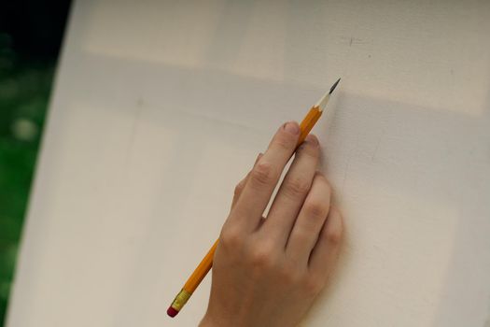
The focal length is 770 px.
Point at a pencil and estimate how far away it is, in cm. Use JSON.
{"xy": [210, 252], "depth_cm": 48.0}
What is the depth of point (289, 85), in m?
0.497
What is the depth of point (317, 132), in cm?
47.6
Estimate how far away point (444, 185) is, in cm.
41.8
